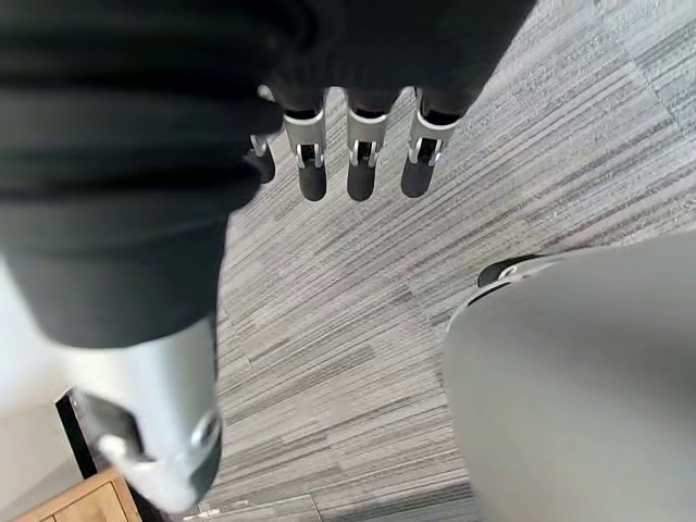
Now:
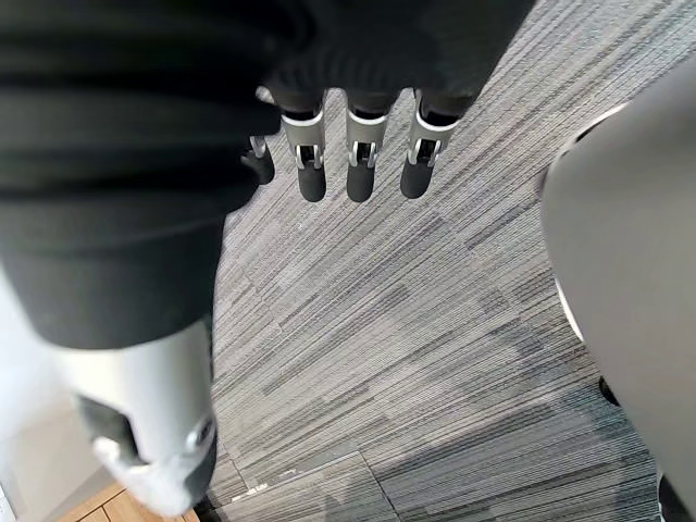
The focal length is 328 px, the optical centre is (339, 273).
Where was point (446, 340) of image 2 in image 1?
[403, 405]
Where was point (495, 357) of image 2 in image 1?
[445, 429]
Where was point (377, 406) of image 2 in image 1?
[333, 455]
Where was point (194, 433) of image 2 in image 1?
on the gripper
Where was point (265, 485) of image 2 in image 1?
[217, 511]
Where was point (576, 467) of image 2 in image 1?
out of view
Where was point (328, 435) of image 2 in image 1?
[283, 474]
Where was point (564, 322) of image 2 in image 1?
hidden
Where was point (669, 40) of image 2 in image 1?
[634, 174]
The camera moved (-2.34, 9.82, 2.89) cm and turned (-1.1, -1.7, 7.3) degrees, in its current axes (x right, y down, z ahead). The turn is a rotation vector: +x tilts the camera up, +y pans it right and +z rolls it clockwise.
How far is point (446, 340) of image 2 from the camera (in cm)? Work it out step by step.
Same point in image 1: (403, 405)
Lens distortion: small
With the camera's turn undone = (403, 405) rotated by (1.1, 1.7, -7.3) degrees = (429, 389)
Parallax in y = 389 - 340 = 49 px
Pixels from centre = 389 - 273 = 116 px
Depth = (focal length * move down - pixels from centre * move ahead) / parallax = (328 * 9.82 - 116 * 2.89) / 49 = (3220.96 - 335.24) / 49 = 2885.72 / 49 = 58.9 cm
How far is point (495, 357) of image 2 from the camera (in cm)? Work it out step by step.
Same point in image 1: (445, 429)
Lens distortion: small
With the camera's turn undone = (445, 429) rotated by (1.1, 1.7, -7.3) degrees = (474, 408)
Parallax in y = 408 - 357 = 51 px
Pixels from centre = 408 - 273 = 135 px
Depth = (focal length * move down - pixels from centre * move ahead) / parallax = (328 * 9.82 - 135 * 2.89) / 51 = (3220.96 - 390.15) / 51 = 2830.81 / 51 = 55.5 cm
